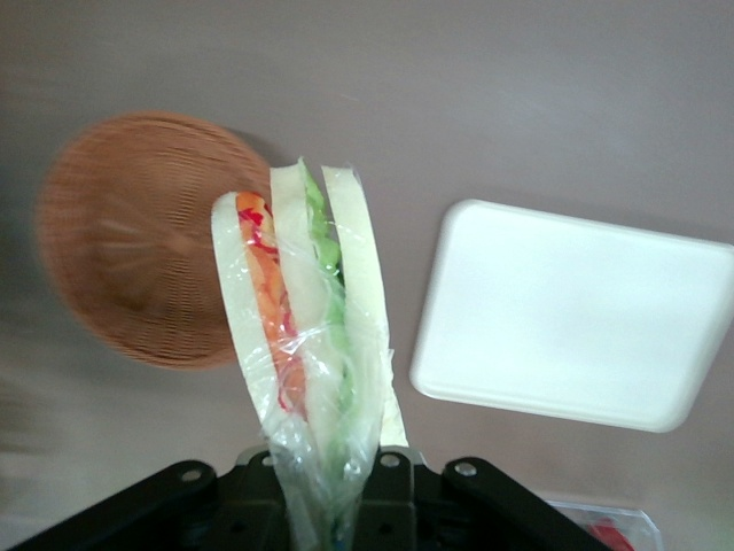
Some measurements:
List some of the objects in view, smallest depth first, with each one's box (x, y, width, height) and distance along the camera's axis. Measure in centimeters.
- brown wicker basket: [37, 111, 233, 257]; 52.2 cm
- white rectangular tray: [411, 201, 323, 231]; 56.8 cm
- clear plastic container: [548, 500, 116, 51]; 66.3 cm

